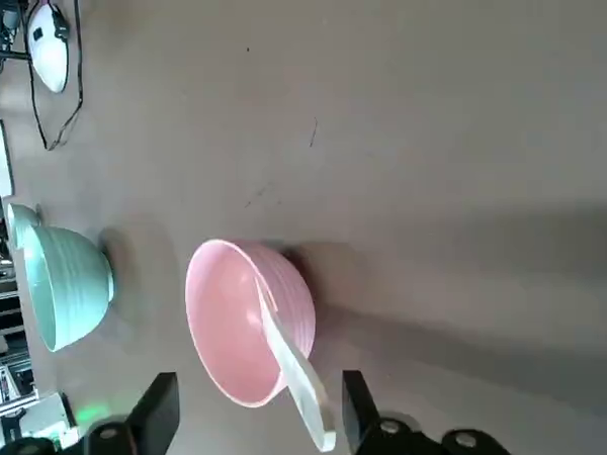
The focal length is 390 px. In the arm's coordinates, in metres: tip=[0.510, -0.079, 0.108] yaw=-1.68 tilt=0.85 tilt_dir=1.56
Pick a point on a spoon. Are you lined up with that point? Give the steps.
Spoon: pixel (307, 388)
Spot straight below the gripper: (415, 312)
Gap right in the image ≈ 0.004 m
Gap up in the image ≈ -0.010 m
Image right, in the arm's axes = (cos(yaw), sin(yaw)) = (cos(-1.68), sin(-1.68)) = (-0.109, -0.994)
Image up, in the arm's axes = (-sin(yaw), cos(yaw)) = (0.994, -0.109)
Move = gap right · image right + gap up · image up = 0.004 · (-0.109, -0.994) + (-0.010) · (0.994, -0.109) = (-0.010, -0.003) m
New position = tip + move = (0.510, -0.079) + (-0.010, -0.003) = (0.500, -0.082) m
Distance to move = √((-0.010)² + (-0.003)²) = 0.010 m
Lined up (within 0.02 m)? 0.010 < 0.02, so yes
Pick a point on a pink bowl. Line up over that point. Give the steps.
Pink bowl: pixel (224, 310)
Spot straight below the gripper: (415, 312)
Gap right in the image ≈ -0.156 m
Gap up in the image ≈ -0.034 m
Image right, in the arm's axes = (cos(yaw), sin(yaw)) = (cos(-1.68), sin(-1.68)) = (-0.109, -0.994)
Image up, in the arm's axes = (-sin(yaw), cos(yaw)) = (0.994, -0.109)
Move = gap right · image right + gap up · image up = -0.156 · (-0.109, -0.994) + (-0.034) · (0.994, -0.109) = (-0.017, 0.159) m
New position = tip + move = (0.510, -0.079) + (-0.017, 0.159) = (0.493, 0.080) m
Distance to move = √((-0.017)² + 0.159²) = 0.160 m
Lined up before the move (within 0.02 m)? 0.160 ≥ 0.02, so no
